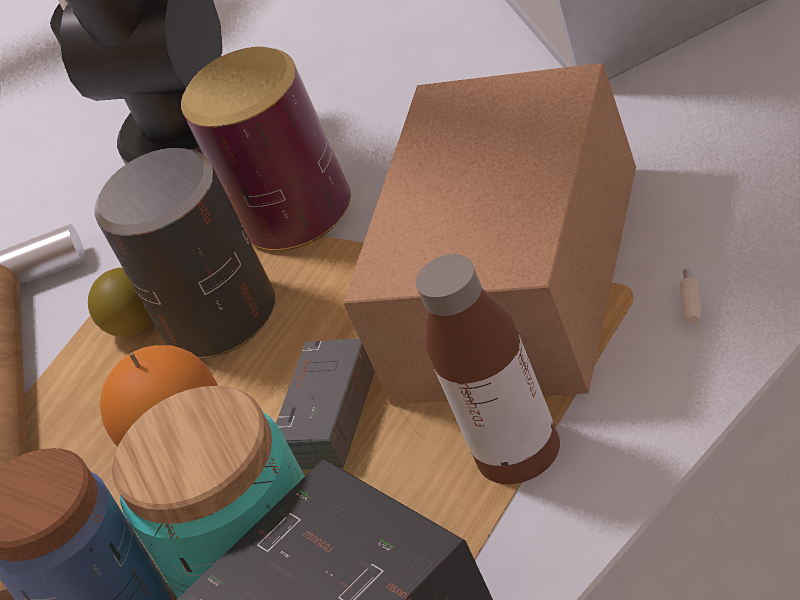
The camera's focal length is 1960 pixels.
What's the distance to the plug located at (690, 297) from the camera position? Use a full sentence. The estimated depth of the plug located at (690, 297) from the camera is 1072 mm.
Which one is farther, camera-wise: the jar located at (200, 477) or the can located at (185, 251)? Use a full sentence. Of the jar located at (200, 477) and the can located at (185, 251), the one farther from the camera is the can.
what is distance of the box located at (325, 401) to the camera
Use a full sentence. From the lens, the box located at (325, 401) is about 1084 mm away.
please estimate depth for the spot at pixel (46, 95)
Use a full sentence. The distance between the lens and the spot at pixel (46, 95) is 1464 mm.
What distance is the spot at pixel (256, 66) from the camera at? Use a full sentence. The range from the camera to the spot at pixel (256, 66) is 1190 mm.
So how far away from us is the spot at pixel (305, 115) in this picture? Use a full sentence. The spot at pixel (305, 115) appears at a camera distance of 1188 mm.
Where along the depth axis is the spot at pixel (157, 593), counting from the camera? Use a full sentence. The camera sees the spot at pixel (157, 593) at a depth of 1022 mm.
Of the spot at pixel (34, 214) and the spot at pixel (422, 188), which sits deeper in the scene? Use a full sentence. Between the spot at pixel (34, 214) and the spot at pixel (422, 188), the more distant from the lens is the spot at pixel (34, 214).
